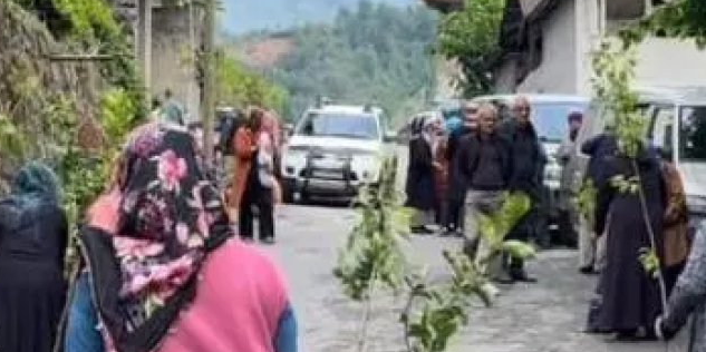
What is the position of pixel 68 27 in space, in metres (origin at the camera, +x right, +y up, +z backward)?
(-3.63, 1.90, -24.64)

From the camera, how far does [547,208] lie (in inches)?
898

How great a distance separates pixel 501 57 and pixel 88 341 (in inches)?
2089

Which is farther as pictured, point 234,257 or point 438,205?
point 438,205

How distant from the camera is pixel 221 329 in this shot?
4.04 meters

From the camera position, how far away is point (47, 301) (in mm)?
10153

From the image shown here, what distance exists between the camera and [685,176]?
18.5 meters

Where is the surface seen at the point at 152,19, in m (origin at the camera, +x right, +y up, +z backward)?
(-5.02, 3.91, -48.28)

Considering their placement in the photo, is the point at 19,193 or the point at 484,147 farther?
the point at 484,147

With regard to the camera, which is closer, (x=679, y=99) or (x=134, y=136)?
(x=134, y=136)

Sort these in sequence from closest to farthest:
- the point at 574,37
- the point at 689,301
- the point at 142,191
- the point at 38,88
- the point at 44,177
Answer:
the point at 142,191 < the point at 689,301 < the point at 44,177 < the point at 38,88 < the point at 574,37

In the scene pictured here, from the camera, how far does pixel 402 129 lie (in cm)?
3782

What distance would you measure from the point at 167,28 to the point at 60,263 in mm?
41005

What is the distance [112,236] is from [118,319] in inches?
7.3

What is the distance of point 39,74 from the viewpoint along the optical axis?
20.8 meters

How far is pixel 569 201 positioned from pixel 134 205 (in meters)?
17.9

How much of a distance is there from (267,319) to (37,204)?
622cm

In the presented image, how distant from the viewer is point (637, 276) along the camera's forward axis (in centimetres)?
1474

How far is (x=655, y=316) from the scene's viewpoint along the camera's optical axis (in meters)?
14.8

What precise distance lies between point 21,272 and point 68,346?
6133 millimetres

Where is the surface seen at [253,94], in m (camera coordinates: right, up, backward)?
(-2.73, 2.26, -53.11)

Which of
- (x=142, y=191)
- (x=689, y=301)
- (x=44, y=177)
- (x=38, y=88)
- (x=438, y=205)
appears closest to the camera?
(x=142, y=191)

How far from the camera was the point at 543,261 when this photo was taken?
21.3 meters
